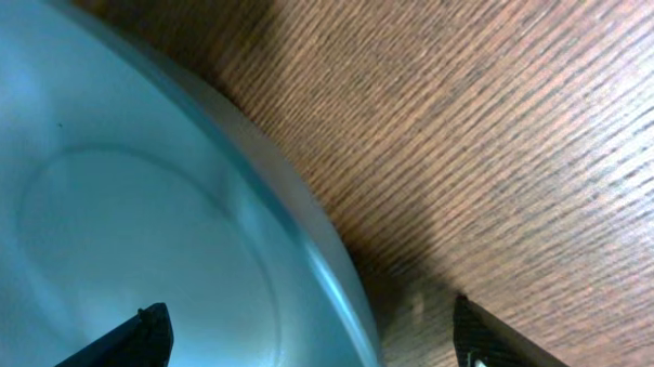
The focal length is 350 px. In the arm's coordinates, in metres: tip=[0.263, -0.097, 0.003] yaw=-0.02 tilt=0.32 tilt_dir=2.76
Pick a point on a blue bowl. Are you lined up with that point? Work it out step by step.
Blue bowl: pixel (125, 218)
Spot straight below the gripper: (316, 297)
Offset right in the picture ≈ -0.069 m
Offset up in the picture ≈ 0.017 m
Picture right, in the arm's axes = (cos(yaw), sin(yaw)) = (cos(-0.02), sin(-0.02)) = (1.000, -0.020)
Picture up, in the arm's axes = (-sin(yaw), cos(yaw)) = (0.020, 1.000)
Move = offset right × picture right + offset up × picture up = -0.069 × (1.000, -0.020) + 0.017 × (0.020, 1.000) = (-0.069, 0.018) m
Goal = tip + move = (0.263, -0.097) + (-0.069, 0.018) = (0.194, -0.079) m
Distance to move = √((-0.069)² + 0.018²) = 0.071 m
Lined up (within 0.02 m)? 0.071 ≥ 0.02, so no
